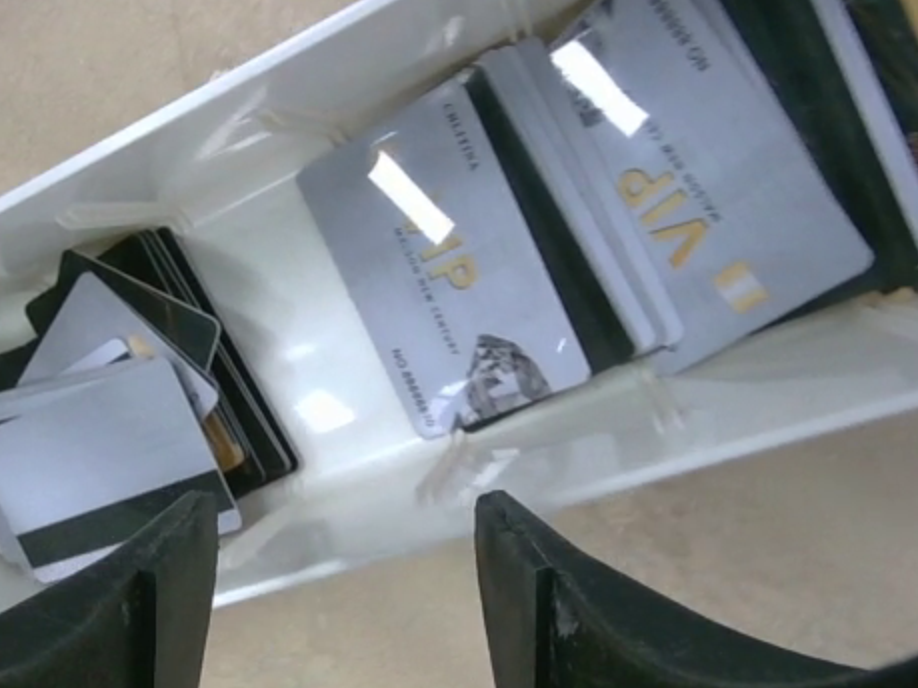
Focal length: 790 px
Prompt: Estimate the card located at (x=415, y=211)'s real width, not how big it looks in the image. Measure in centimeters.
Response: about 5.3 centimeters

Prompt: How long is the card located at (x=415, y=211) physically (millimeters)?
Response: about 85 millimeters

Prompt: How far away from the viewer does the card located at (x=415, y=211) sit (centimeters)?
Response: about 21.4 centimeters

